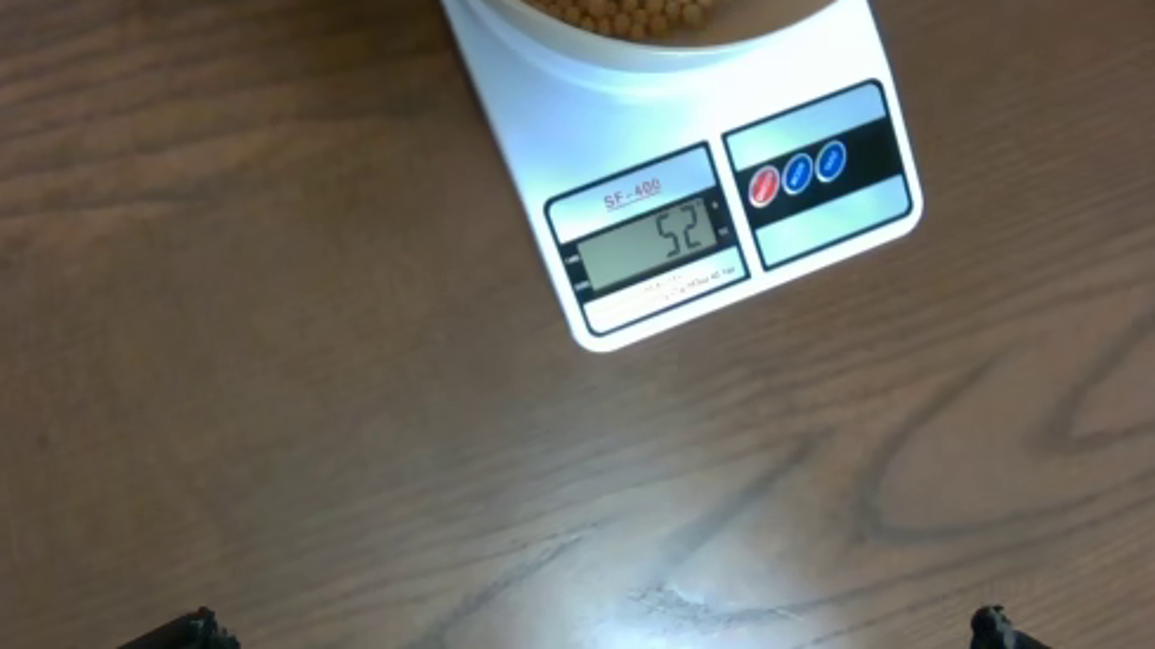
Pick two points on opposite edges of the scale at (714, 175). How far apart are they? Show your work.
True size ≈ 14.9 cm
Opposite edges: (512, 167), (875, 25)
Apparent size = √((875 − 512)² + (167 − 25)²) = 390 px
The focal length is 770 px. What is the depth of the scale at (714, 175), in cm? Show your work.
Depth = focal length × true size ÷ apparent size = 770 × 14.9 ÷ 390 = 29.4 cm
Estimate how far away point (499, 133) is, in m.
0.279
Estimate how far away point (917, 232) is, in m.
0.322
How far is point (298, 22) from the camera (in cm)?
28.8
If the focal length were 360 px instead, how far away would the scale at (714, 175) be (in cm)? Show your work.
Depth = focal length × true size ÷ apparent size = 360 × 14.9 ÷ 390 = 13.8 cm
